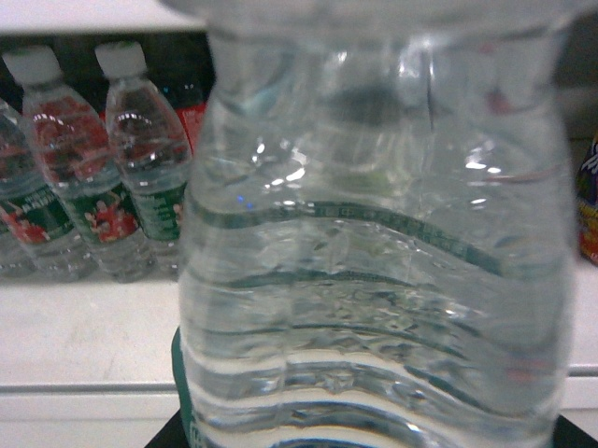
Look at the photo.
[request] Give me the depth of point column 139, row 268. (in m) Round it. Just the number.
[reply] 0.38
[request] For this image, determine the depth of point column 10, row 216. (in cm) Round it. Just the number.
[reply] 32
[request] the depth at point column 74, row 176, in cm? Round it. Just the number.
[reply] 30
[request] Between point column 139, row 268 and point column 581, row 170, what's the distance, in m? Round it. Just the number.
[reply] 0.42
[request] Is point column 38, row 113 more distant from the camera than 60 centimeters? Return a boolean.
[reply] false
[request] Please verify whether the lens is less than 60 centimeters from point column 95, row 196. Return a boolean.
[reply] true
